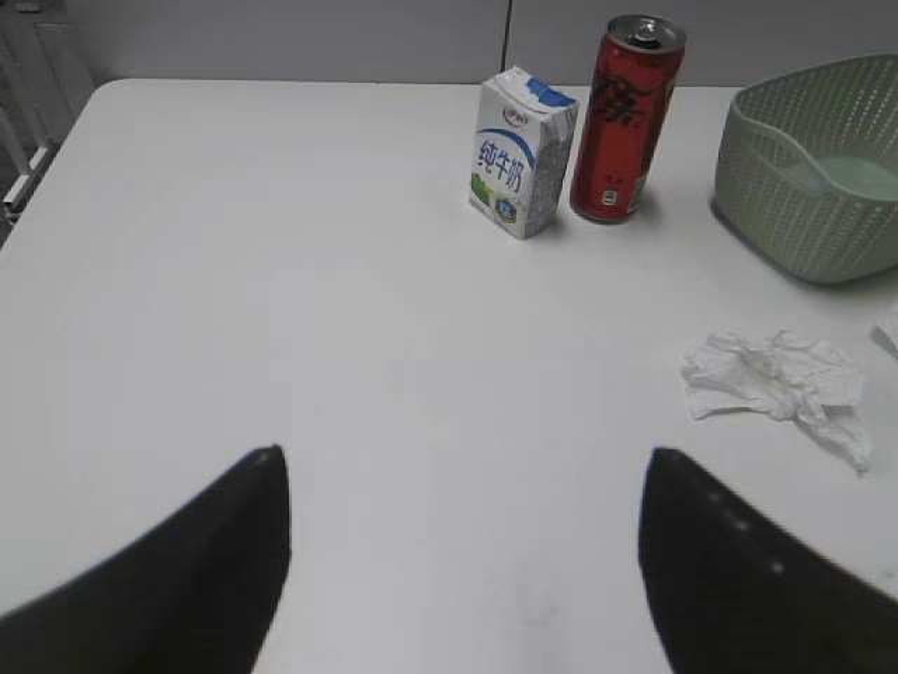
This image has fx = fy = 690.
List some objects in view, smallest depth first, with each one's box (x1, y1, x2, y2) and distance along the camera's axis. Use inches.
1. white crumpled tissue: [681, 331, 871, 473], 16.7 in
2. red soda can: [570, 15, 686, 222], 17.0 in
3. green plastic basket: [716, 55, 898, 284], 17.6 in
4. white milk carton: [470, 67, 578, 239], 17.8 in
5. white crumpled tissue: [876, 305, 898, 350], 18.7 in

